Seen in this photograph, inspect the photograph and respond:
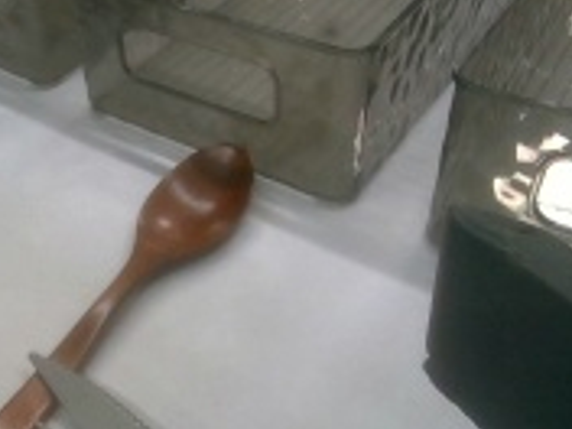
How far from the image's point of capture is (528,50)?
13.51 inches

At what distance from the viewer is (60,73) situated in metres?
0.379

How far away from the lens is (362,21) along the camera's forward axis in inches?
16.86

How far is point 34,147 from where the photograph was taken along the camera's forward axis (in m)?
0.339

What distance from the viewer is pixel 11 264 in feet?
0.926

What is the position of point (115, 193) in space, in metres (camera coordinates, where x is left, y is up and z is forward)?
(0.078, 0.010, 0.317)

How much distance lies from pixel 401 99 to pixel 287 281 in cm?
9.6

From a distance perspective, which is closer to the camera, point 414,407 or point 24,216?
point 414,407

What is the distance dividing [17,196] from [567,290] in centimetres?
27.6

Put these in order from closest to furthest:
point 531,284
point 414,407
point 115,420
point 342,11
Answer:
point 531,284 < point 115,420 < point 414,407 < point 342,11

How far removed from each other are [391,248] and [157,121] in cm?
12.5

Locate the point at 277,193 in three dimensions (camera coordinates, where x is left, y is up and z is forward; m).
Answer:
(0.005, 0.009, 0.320)

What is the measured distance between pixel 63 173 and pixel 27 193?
2.0 centimetres

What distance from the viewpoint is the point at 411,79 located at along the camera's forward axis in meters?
0.319

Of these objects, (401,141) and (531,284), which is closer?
(531,284)

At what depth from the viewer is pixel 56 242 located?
0.960 ft

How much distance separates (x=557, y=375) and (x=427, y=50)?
0.258 metres

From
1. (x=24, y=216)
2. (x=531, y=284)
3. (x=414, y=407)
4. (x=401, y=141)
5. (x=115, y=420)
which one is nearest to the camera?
(x=531, y=284)

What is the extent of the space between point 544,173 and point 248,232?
0.112 meters

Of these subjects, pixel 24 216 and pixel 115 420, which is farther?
pixel 24 216

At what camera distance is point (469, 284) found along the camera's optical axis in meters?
0.097

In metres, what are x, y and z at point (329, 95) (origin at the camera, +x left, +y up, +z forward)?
(-0.015, 0.045, 0.278)

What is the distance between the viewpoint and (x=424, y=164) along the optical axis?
1.107 feet
